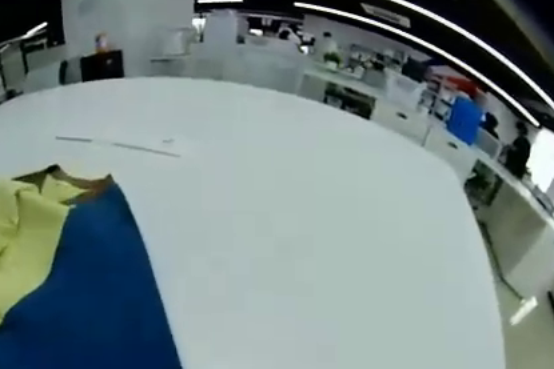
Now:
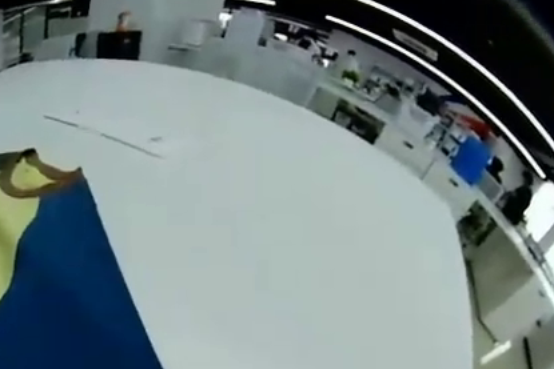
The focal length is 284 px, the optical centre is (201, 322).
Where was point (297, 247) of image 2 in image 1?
[319, 218]
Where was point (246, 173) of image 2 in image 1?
[259, 161]
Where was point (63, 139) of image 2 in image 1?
[79, 154]
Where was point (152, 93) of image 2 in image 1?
[153, 103]
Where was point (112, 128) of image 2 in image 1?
[125, 138]
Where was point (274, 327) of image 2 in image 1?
[314, 286]
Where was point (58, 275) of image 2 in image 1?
[108, 265]
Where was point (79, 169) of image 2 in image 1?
[109, 176]
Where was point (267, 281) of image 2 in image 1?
[300, 249]
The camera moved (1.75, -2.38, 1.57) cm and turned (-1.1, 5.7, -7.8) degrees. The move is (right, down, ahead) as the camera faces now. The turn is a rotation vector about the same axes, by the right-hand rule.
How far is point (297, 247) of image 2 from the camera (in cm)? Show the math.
Same point in image 1: (319, 218)
Lens distortion: too large to triangulate
Depth ≈ 24.1 cm
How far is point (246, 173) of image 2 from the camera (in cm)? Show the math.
Same point in image 1: (259, 161)
Lens distortion: too large to triangulate
Depth ≈ 29.6 cm
